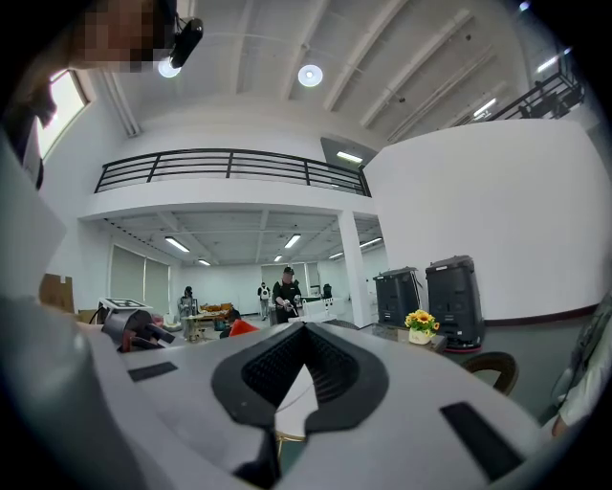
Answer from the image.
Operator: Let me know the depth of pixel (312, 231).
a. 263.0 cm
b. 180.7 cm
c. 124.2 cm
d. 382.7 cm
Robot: d. 382.7 cm
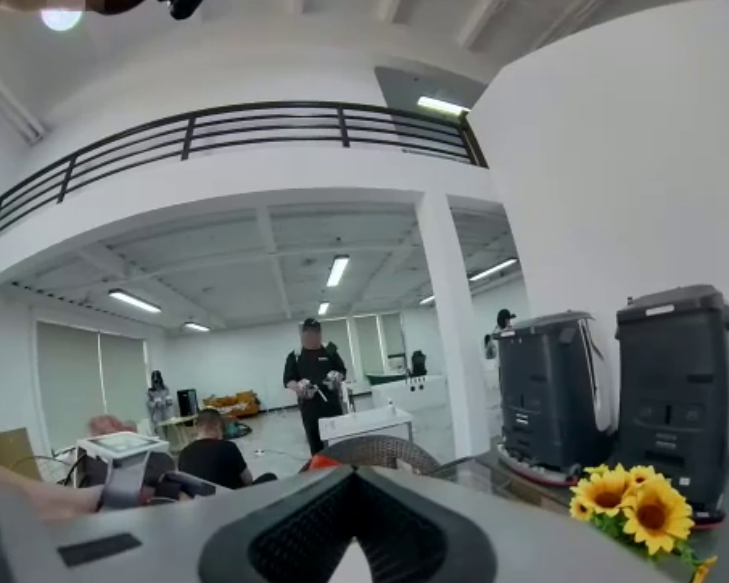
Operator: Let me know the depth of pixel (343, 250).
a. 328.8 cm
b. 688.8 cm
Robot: a. 328.8 cm
